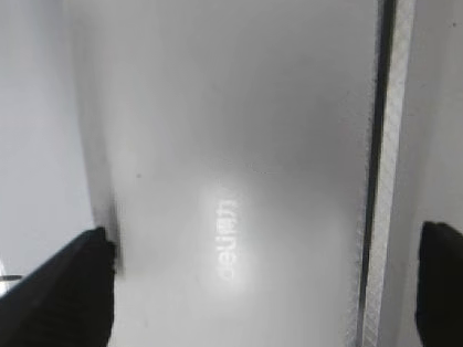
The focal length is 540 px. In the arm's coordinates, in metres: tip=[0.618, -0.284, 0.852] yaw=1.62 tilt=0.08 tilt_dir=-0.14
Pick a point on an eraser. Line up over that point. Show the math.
Eraser: at (229, 170)
Where the gripper would land: (264, 235)
Offset right in the picture ≈ -0.007 m
Offset up in the picture ≈ 0.017 m
Picture right, in the arm's axes = (cos(yaw), sin(yaw)) = (cos(1.62), sin(1.62)) = (-0.049, 0.999)
Picture up, in the arm's axes = (-sin(yaw), cos(yaw)) = (-0.999, -0.049)
Move = offset right × picture right + offset up × picture up = -0.007 × (-0.049, 0.999) + 0.017 × (-0.999, -0.049) = (-0.017, -0.008) m
Goal = tip + move = (0.618, -0.284) + (-0.017, -0.008) = (0.601, -0.292) m
Length of the move = √((-0.017)² + (-0.008)²) = 0.019 m
Lined up before the move (within 0.02 m)? 0.019 < 0.02, so yes
